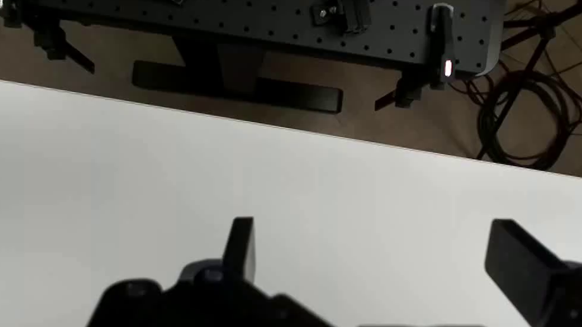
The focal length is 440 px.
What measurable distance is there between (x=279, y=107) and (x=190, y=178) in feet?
2.96

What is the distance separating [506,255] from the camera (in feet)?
0.47

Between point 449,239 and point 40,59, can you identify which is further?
point 40,59

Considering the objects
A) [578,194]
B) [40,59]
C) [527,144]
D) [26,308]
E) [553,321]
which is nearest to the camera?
[553,321]

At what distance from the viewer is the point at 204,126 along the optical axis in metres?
0.55

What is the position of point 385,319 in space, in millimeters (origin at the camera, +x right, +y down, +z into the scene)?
(128, 211, 578)

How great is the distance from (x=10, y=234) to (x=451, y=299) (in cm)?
57.2

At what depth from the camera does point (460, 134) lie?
1.49 m

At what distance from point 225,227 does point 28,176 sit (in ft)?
0.80

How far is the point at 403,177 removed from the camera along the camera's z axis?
58.3cm

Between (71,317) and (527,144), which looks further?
(527,144)

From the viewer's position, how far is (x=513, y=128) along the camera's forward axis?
4.996ft

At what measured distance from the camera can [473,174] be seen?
594 millimetres

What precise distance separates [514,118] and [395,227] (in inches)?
45.92

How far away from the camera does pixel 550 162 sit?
4.973ft

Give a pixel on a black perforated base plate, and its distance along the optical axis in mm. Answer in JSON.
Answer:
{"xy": [266, 10], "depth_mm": 557}

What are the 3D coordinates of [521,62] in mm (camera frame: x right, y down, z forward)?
(788, -346, 1505)

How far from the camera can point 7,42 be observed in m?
1.38
